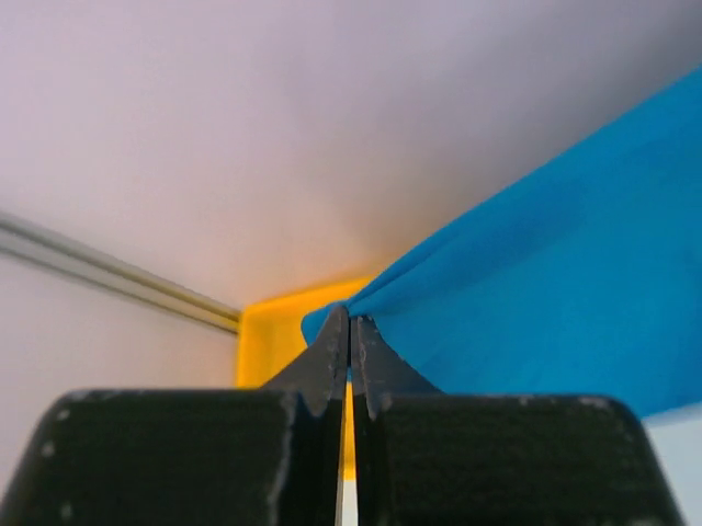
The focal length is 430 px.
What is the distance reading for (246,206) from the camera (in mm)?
439

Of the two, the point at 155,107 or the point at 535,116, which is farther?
the point at 535,116

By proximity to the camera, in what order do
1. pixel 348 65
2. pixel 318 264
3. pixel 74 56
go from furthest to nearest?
1. pixel 318 264
2. pixel 348 65
3. pixel 74 56

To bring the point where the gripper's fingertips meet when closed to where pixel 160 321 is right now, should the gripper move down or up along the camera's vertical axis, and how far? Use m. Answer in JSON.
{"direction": "down", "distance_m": 0.058}

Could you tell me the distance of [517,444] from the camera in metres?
0.03

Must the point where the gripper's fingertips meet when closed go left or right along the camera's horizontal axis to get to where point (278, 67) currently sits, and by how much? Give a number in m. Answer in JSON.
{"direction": "left", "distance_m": 0.055}

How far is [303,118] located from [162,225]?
0.632ft

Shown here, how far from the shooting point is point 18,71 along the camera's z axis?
0.27 m

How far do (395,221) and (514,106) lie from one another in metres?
0.19

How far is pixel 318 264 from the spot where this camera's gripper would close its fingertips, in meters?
0.43

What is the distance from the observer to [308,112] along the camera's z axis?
0.35 metres

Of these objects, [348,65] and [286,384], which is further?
[348,65]

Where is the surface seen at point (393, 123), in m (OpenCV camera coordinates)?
(0.033, -0.123, 0.381)

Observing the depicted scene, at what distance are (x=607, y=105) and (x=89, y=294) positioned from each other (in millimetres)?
571

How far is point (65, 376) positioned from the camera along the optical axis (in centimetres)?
40.6

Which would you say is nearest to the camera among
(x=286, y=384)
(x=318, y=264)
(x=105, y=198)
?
(x=286, y=384)

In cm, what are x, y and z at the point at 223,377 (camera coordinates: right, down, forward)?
(-19.0, 16.5, 60.9)

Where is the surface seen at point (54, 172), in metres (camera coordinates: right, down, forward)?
(-0.247, -0.073, 0.348)

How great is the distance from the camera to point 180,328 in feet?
1.86

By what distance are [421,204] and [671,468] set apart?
362mm

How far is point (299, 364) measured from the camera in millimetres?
93

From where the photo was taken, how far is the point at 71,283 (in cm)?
44.7

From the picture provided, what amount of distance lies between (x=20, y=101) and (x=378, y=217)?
34.2 cm

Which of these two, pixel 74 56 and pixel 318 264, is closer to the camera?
pixel 74 56

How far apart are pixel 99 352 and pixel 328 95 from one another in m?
0.35

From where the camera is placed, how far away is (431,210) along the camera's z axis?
20.45 inches

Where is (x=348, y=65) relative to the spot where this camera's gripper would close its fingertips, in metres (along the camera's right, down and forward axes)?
(-0.004, -0.165, 0.170)
